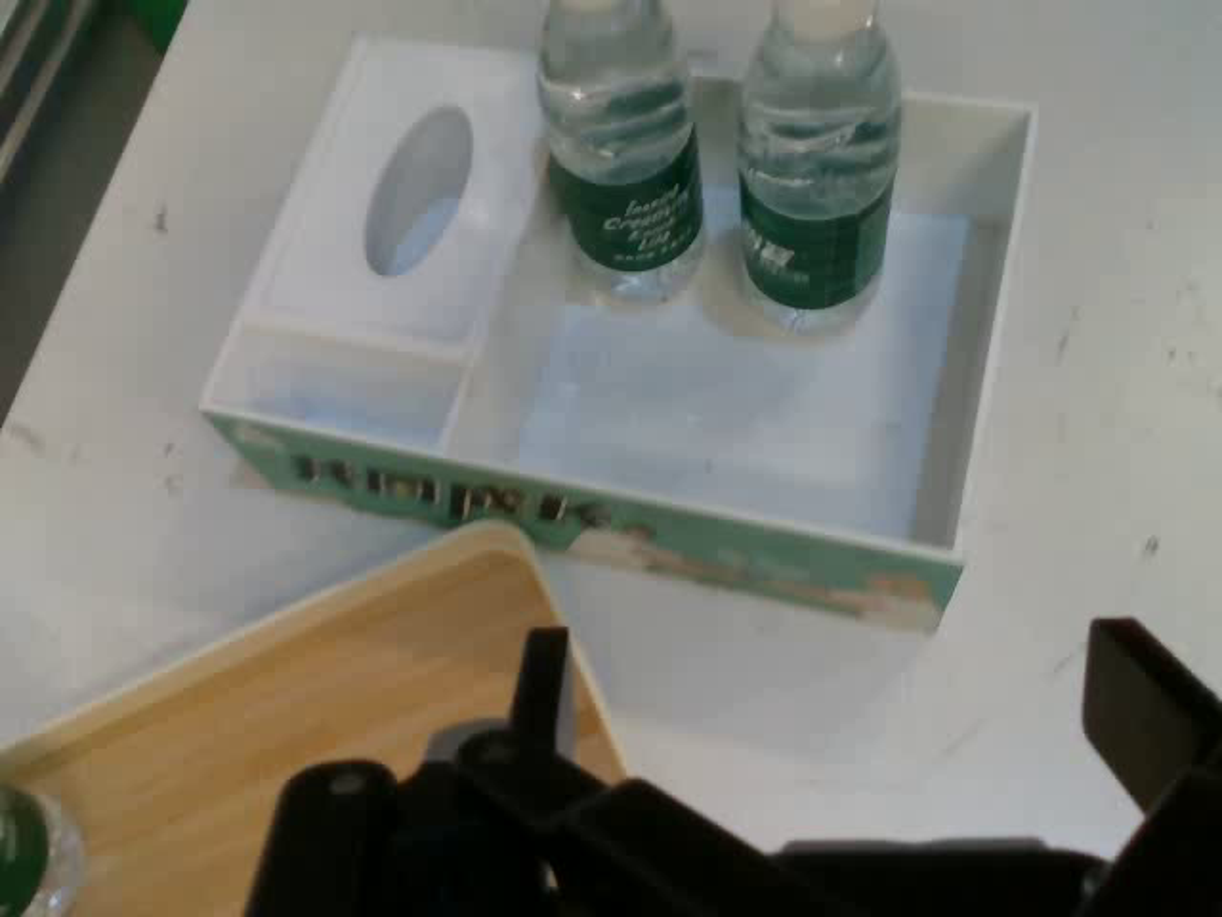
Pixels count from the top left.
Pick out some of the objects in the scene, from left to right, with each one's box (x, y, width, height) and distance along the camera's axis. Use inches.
wooden tray: [0, 523, 622, 394], 19.1 in
clear water bottle: [0, 787, 86, 130], 17.3 in
white storage box: [202, 40, 833, 583], 18.5 in
clear water bottle: [538, 0, 167, 302], 16.5 in
clear water bottle: [739, 0, 162, 332], 15.5 in

